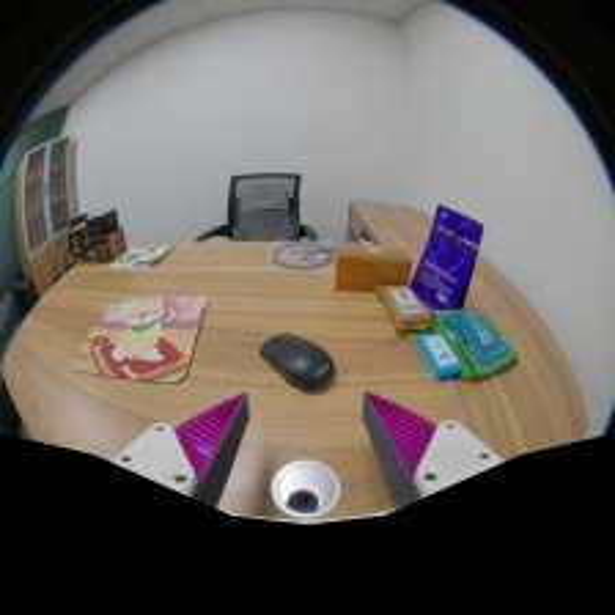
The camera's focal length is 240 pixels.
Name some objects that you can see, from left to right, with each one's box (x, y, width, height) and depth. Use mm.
- cartoon dog mouse pad: [74, 297, 135, 85]; 335 mm
- black office chair: [195, 173, 123, 69]; 1172 mm
- black computer mouse: [261, 332, 74, 61]; 294 mm
- white cup: [272, 459, 68, 60]; 183 mm
- brown wooden box: [335, 244, 77, 47]; 450 mm
- brown snack package: [376, 286, 55, 46]; 388 mm
- purple pouch: [409, 206, 74, 104]; 409 mm
- blue small box: [417, 335, 44, 44]; 321 mm
- green packet: [431, 310, 88, 69]; 304 mm

